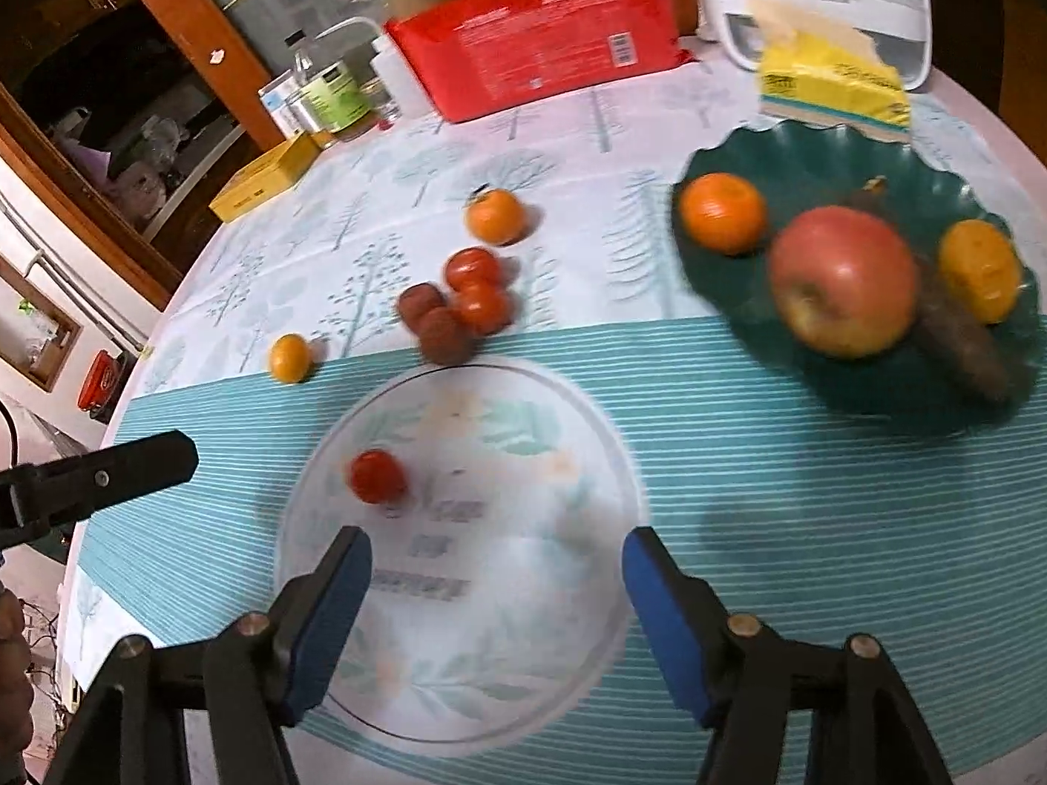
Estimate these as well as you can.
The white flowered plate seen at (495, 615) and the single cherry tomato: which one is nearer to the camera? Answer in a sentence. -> Between the white flowered plate seen at (495, 615) and the single cherry tomato, the one more in the foreground is the white flowered plate.
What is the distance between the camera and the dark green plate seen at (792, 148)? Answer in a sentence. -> The dark green plate seen at (792, 148) lies at roughly 21.8cm from the camera.
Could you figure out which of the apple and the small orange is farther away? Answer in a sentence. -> Of the apple and the small orange, the one with the larger depth is the small orange.
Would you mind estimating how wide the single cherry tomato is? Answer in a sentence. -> The span of the single cherry tomato from edge to edge is 3.2cm.
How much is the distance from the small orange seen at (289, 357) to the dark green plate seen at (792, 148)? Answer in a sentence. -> The dark green plate seen at (792, 148) lies at a distance from the small orange of about 37.2cm.
